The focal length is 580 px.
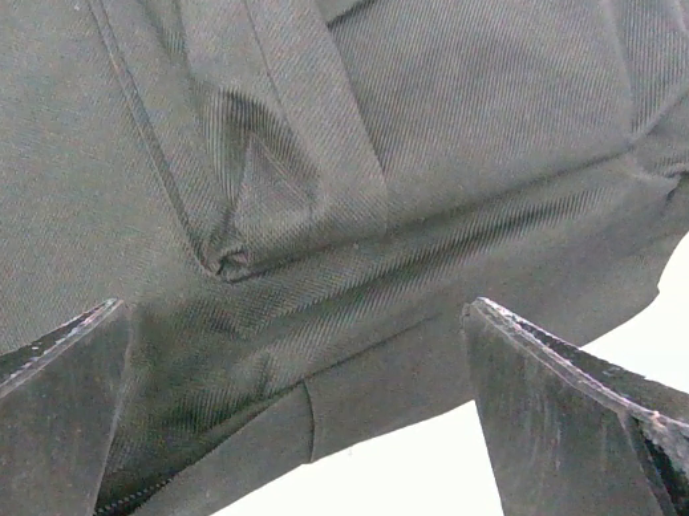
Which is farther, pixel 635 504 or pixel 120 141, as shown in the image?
pixel 120 141

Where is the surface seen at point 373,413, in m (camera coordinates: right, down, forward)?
(0.009, 0.052, 0.194)

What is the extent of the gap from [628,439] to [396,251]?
0.337ft

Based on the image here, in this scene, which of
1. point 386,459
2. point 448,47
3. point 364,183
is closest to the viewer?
point 364,183

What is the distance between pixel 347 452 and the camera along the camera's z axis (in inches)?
9.50

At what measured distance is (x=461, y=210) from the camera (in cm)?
18.1

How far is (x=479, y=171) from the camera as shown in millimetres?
171

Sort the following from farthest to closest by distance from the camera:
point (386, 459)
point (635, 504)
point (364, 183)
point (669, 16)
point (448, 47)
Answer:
point (386, 459) > point (669, 16) > point (448, 47) > point (364, 183) > point (635, 504)

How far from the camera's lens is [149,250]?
0.518 feet

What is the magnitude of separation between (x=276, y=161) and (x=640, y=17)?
0.140 meters

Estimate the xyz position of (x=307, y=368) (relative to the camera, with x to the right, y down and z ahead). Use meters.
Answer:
(-0.011, 0.032, 0.167)

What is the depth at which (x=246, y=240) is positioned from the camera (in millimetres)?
146

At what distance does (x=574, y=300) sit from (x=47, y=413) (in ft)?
0.653

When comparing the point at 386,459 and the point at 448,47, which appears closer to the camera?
the point at 448,47

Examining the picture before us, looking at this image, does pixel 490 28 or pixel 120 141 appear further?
pixel 490 28

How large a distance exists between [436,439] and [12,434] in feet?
0.652

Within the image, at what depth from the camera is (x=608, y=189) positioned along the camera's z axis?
0.200 m

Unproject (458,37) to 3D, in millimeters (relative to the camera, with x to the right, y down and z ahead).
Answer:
(36, -70, 184)

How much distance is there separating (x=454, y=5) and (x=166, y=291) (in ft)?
0.417

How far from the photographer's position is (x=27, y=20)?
0.161 m

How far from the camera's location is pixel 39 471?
0.094 m

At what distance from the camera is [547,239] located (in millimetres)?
195

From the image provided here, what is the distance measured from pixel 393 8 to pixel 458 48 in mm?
24
